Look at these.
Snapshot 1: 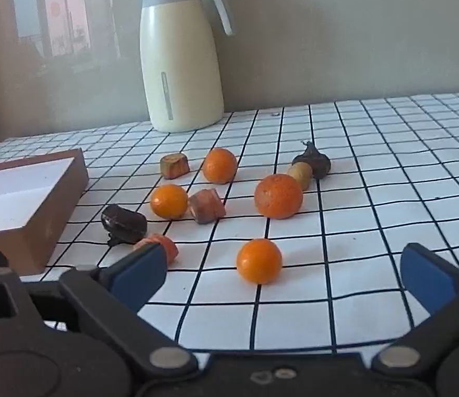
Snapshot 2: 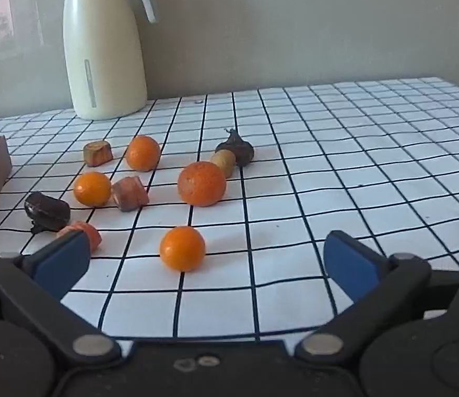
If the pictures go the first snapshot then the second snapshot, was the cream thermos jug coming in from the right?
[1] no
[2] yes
[2]
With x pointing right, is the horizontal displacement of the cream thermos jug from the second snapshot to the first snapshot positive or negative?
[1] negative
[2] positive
[2]
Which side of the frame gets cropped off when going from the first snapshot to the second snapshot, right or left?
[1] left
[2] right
[1]
